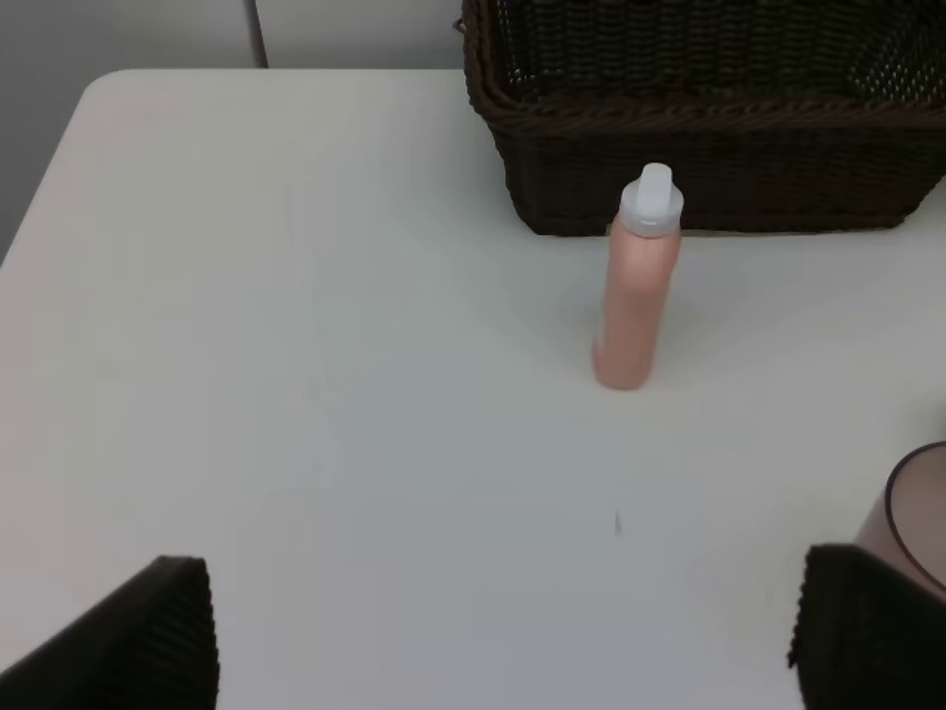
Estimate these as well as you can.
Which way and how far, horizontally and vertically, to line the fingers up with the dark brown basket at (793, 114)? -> Right: 16 centimeters, up: 1 centimeter
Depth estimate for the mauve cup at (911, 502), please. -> 32 centimeters
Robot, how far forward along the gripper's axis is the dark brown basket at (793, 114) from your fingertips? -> 37 centimeters
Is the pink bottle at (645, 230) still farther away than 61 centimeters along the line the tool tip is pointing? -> No
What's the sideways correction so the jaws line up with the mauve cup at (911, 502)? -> Right: 15 centimeters
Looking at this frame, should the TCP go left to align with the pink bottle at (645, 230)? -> No
